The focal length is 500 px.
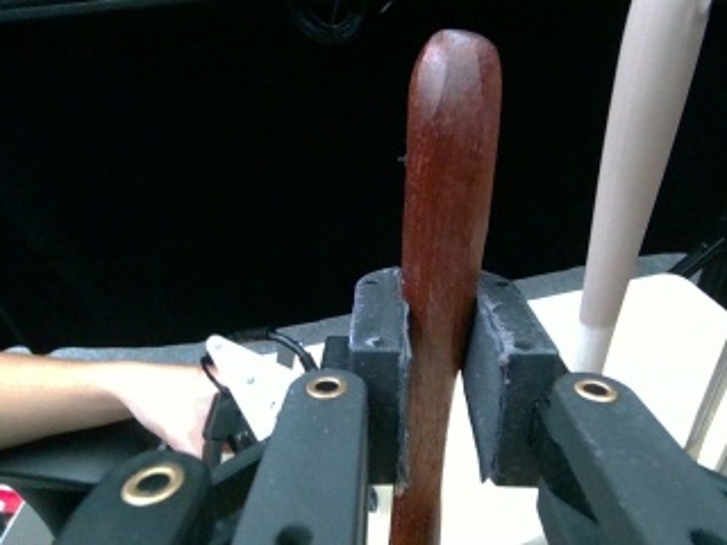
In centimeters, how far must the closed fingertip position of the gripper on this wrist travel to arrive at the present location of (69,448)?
46.1

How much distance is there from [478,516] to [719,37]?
122.3cm

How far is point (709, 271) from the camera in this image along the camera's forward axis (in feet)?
4.623

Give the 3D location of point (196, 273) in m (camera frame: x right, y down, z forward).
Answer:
(-0.419, 0.003, 1.262)

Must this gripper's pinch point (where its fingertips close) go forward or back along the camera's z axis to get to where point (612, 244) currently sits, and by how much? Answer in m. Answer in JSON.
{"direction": "forward", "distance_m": 0.046}

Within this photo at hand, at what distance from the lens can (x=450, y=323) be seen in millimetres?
88

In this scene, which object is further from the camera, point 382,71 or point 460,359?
point 382,71

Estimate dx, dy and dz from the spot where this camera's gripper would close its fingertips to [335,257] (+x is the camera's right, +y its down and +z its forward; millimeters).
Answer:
(-85, -44, 1164)

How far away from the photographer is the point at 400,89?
3.428 ft

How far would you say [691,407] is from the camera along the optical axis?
1.507 feet

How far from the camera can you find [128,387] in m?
0.395

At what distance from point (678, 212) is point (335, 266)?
0.968 m

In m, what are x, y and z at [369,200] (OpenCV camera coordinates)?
(0.015, -0.172, 1.189)

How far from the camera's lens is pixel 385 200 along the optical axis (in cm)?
119.4

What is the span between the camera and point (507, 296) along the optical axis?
0.293 feet

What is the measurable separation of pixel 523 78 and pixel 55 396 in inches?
40.73

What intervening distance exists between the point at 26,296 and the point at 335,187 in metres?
0.826

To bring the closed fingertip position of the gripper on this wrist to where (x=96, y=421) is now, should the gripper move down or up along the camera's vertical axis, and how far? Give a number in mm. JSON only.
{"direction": "down", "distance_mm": 118}

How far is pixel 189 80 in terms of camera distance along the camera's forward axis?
3.233 ft

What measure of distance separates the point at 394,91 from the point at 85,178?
69.1 cm

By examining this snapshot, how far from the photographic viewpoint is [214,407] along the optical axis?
328 millimetres

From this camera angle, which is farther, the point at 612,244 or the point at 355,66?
the point at 355,66

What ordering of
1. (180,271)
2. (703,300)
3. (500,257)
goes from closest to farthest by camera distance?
(703,300)
(180,271)
(500,257)

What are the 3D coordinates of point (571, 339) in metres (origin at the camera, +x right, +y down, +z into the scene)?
(0.237, 0.076, 0.552)

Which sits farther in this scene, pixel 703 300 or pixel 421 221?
pixel 703 300

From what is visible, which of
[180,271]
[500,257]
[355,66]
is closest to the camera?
[355,66]

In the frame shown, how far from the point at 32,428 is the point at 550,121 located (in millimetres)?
1118
